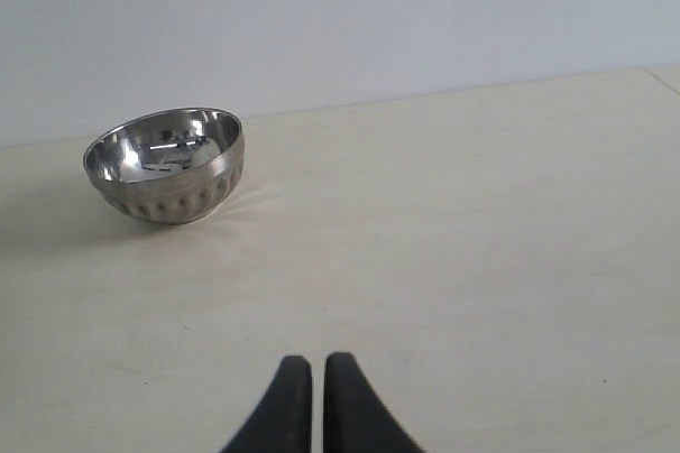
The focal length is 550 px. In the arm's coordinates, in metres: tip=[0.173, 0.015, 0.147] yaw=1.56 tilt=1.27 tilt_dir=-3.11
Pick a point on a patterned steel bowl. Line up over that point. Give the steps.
Patterned steel bowl: at (165, 165)
Spot straight below the gripper: below the picture
Offset right in the picture: about -0.156 m
Offset up in the picture: about 0.371 m
Picture right, in the arm's axes = (cos(yaw), sin(yaw)) = (cos(1.56), sin(1.56)) = (0.011, 1.000)
Picture up, in the arm's axes = (-sin(yaw), cos(yaw)) = (-1.000, 0.011)
Move = offset right * picture right + offset up * picture up = -0.156 * (0.011, 1.000) + 0.371 * (-1.000, 0.011) = (-0.373, -0.152) m
Target = tip + move = (0.173, 0.015) + (-0.373, -0.152) = (-0.200, -0.137) m
Length of the move = sqrt((-0.373)^2 + (-0.152)^2) = 0.403 m
Lined up before moving (within 0.02 m)? 0.403 >= 0.02, so no
